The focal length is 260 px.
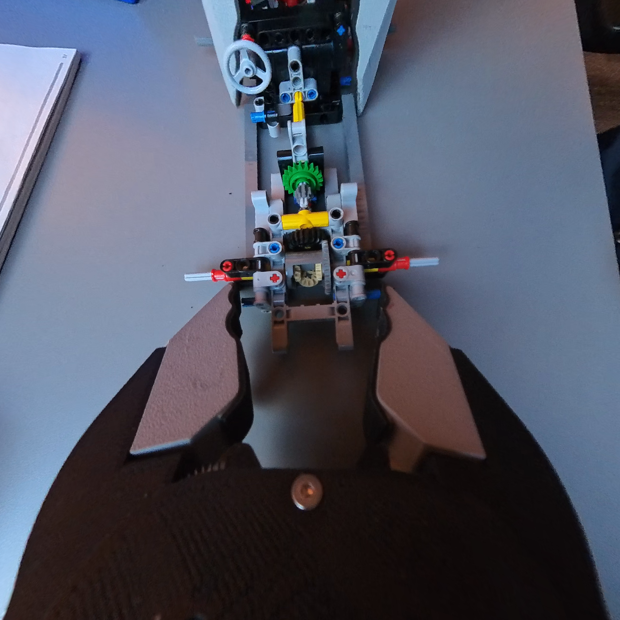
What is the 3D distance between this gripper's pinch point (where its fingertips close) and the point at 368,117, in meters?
0.13

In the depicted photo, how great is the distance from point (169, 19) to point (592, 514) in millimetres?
411

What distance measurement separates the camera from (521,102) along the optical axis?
182mm

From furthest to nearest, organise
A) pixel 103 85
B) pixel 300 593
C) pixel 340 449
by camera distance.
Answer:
pixel 103 85 → pixel 340 449 → pixel 300 593

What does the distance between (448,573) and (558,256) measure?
18.8cm

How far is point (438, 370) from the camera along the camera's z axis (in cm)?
8.1

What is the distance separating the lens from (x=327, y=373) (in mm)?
142

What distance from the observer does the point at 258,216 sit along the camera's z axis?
0.15 m

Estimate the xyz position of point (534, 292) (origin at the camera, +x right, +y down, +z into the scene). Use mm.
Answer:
(131, -10, 153)

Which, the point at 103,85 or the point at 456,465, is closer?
the point at 456,465

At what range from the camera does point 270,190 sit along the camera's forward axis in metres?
0.17

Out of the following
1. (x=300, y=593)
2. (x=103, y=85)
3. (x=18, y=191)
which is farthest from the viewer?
(x=103, y=85)

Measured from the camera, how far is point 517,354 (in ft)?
0.47

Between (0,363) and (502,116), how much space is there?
0.35m

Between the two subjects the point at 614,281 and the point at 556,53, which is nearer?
the point at 614,281

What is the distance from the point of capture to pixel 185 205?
0.539 ft

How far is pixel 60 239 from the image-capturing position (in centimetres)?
15.9

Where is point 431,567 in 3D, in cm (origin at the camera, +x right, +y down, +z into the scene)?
(1.9, 4.1, 4.1)

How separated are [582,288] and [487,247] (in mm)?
58

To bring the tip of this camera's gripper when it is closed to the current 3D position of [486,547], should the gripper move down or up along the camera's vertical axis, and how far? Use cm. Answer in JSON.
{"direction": "down", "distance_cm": 5.4}

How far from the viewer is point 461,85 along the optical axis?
18.6cm

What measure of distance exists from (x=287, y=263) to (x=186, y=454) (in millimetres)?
92

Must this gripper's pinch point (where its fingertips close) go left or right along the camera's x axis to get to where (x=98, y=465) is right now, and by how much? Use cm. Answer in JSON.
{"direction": "left", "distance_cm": 4.6}

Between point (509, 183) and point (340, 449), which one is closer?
point (340, 449)

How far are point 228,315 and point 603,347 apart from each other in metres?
0.20

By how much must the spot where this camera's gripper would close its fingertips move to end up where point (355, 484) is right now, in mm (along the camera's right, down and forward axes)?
(9, 49, -101)

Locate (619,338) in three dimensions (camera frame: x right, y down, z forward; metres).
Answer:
(0.174, 0.016, 0.146)
